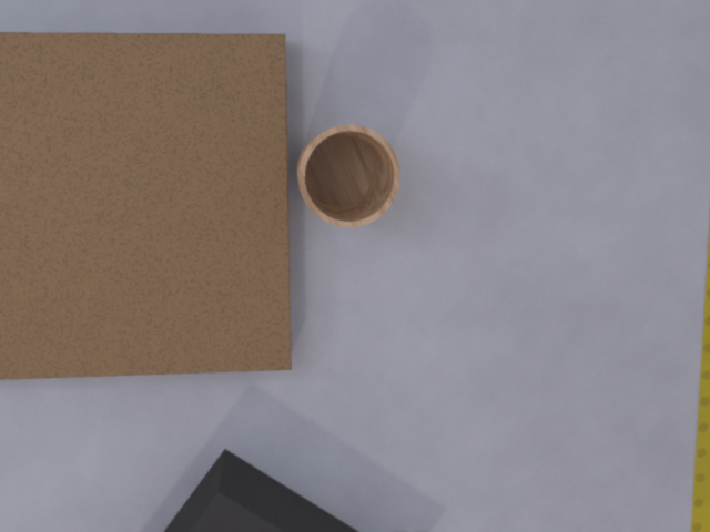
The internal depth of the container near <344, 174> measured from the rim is 5.7 cm.
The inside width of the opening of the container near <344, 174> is 4.2 cm.
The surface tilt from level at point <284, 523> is 89 deg.
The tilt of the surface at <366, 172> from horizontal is 1 deg.
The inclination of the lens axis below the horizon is 77 deg.
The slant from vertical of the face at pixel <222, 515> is 90 deg.
